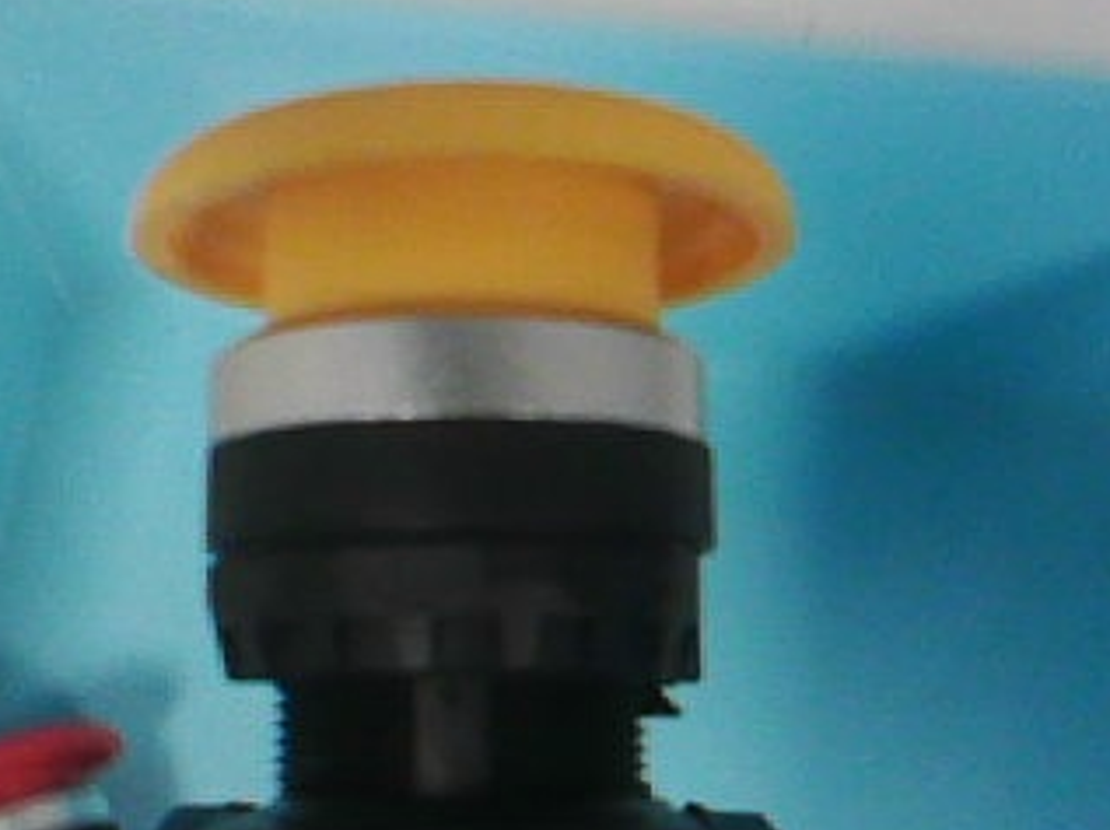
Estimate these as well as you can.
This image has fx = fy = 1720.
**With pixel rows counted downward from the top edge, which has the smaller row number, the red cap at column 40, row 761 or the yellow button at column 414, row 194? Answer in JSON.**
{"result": "the yellow button"}

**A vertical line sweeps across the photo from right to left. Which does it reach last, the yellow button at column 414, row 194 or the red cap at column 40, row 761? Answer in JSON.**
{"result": "the red cap"}

